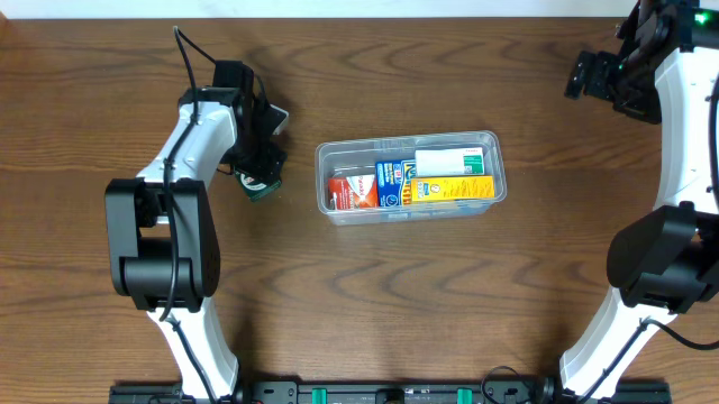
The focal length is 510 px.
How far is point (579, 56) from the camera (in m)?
0.738
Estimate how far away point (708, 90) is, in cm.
50.4
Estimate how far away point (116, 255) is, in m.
0.506
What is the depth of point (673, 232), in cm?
46.3
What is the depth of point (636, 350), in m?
0.594
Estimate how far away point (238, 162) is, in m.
0.828
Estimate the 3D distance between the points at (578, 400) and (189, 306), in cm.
50.3
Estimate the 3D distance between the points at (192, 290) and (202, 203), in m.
0.089
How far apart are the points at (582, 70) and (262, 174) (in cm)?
51.2
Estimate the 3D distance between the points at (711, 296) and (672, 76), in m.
0.227
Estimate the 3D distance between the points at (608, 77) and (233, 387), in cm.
66.2
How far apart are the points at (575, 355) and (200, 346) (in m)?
0.473
